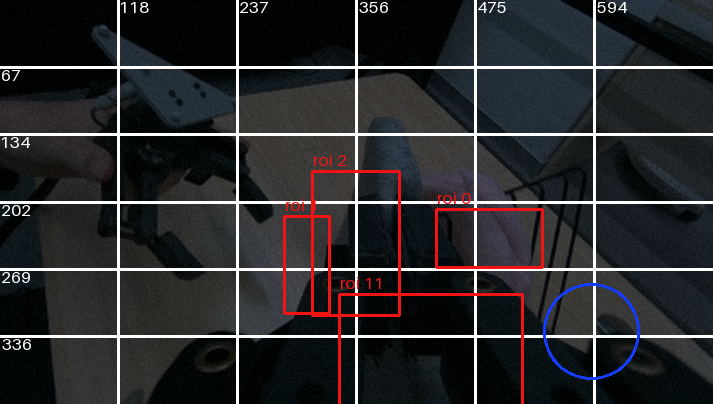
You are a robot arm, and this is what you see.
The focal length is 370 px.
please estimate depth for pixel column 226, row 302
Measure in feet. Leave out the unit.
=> 1.2
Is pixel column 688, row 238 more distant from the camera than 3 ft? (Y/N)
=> Y
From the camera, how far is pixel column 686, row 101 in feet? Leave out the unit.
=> 3.6
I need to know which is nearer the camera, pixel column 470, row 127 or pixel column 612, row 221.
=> pixel column 612, row 221
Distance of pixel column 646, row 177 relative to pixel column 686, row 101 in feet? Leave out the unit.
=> 2.0
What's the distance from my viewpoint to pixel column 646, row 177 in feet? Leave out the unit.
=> 5.2
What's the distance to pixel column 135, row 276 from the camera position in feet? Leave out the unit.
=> 1.2
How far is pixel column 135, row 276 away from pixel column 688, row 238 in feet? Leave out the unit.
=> 6.3
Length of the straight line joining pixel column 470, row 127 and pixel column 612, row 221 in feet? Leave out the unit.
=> 2.3
